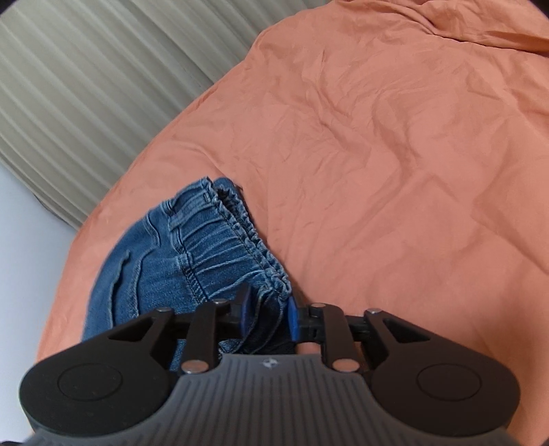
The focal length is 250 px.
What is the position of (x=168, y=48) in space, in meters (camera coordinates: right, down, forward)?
(-0.584, -1.012, 1.043)

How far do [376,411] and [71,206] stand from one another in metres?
1.921

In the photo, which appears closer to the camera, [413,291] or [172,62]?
[413,291]

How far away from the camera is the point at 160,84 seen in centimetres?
115.2

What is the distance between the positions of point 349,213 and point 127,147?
5.068 feet

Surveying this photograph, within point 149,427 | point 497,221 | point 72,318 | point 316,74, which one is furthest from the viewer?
point 72,318

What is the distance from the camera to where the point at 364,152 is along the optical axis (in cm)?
20.4

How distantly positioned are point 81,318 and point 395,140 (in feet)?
1.900

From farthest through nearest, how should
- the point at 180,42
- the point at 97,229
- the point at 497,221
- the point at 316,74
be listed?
the point at 180,42, the point at 97,229, the point at 316,74, the point at 497,221

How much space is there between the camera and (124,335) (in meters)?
0.069

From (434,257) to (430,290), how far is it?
0.066 ft

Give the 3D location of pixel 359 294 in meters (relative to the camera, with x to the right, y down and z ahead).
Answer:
(0.051, 0.037, 0.151)

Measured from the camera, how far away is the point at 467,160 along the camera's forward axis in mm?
142

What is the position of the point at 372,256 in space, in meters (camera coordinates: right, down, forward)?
(0.061, 0.013, 0.157)

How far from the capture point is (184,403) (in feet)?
0.142

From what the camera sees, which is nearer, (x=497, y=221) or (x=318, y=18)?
(x=497, y=221)

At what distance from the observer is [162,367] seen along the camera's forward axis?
5.4 cm

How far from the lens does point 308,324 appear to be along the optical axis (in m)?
0.093

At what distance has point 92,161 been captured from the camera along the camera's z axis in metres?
1.249

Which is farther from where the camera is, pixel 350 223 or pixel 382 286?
pixel 350 223

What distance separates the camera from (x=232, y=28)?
3.535ft

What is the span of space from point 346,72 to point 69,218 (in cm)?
188.1

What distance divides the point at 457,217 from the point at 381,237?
0.176 feet
